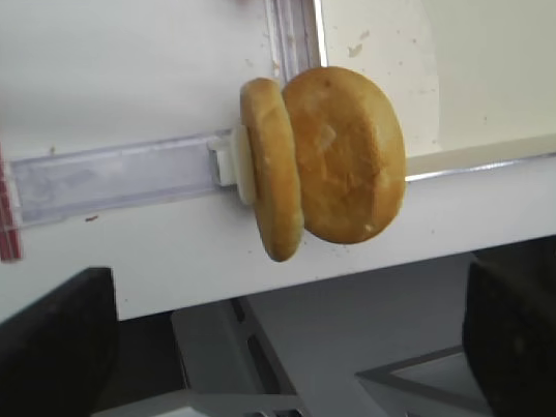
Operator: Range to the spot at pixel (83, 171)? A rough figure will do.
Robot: About 0.29 meters from the camera.
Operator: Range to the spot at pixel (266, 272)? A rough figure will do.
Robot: About 0.32 meters from the camera.
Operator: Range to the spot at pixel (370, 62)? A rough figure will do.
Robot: About 0.31 meters from the camera.
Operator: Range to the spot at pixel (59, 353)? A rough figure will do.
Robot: About 0.09 meters from the camera.
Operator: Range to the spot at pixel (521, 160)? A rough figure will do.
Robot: About 0.31 meters from the camera.
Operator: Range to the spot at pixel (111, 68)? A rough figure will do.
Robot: About 0.28 meters from the camera.
